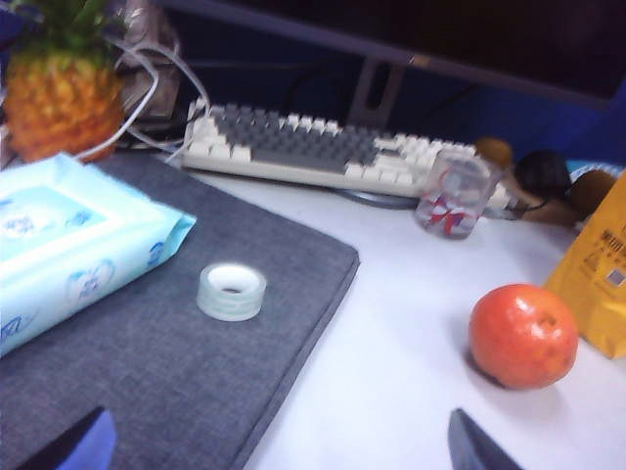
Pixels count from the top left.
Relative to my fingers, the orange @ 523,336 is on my right.
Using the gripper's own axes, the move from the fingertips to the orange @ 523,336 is 15.0 cm right, 13.4 cm down and 17.7 cm forward.
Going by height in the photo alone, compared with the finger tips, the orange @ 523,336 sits higher.
